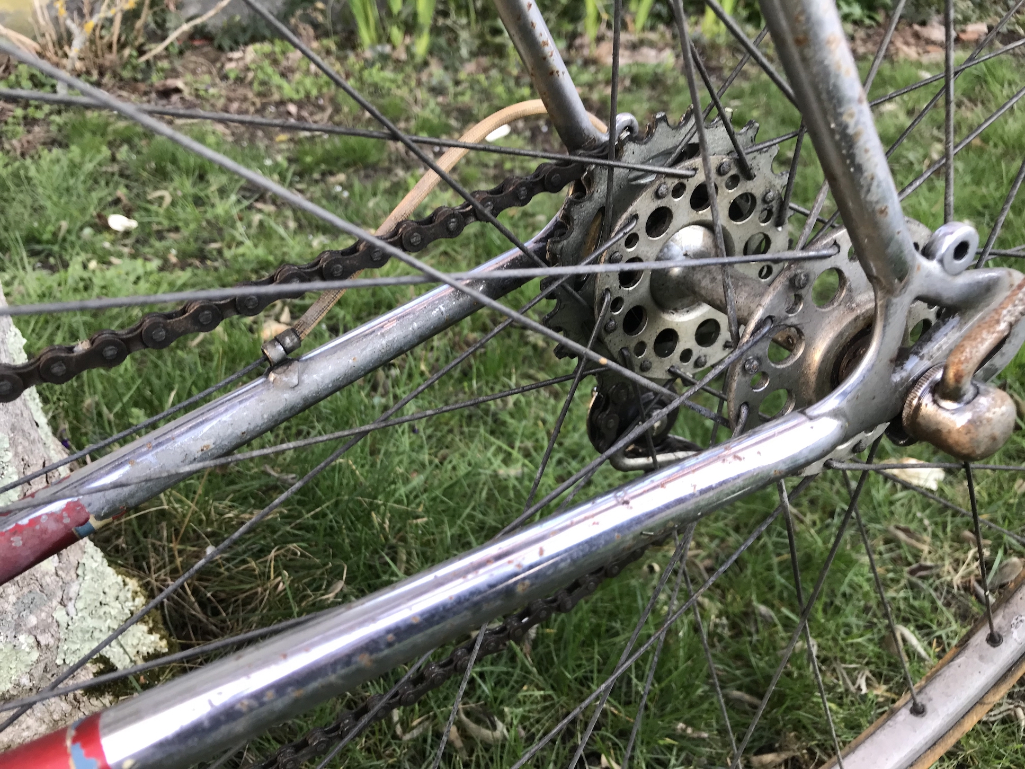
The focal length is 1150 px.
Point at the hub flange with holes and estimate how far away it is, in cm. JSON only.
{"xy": [814, 332], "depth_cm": 31.1}
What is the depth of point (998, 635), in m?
0.369
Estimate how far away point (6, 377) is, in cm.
29.8
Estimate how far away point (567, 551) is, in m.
0.252
